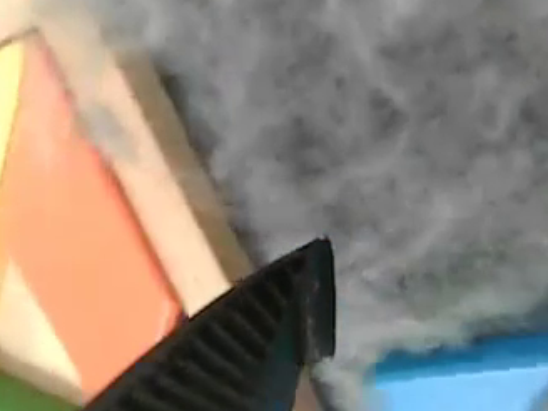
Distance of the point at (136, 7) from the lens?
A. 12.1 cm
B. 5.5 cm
A
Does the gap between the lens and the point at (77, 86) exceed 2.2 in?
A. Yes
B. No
A
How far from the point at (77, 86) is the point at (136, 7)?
1.7 cm.
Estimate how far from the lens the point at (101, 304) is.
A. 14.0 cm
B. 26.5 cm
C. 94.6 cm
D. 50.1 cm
A
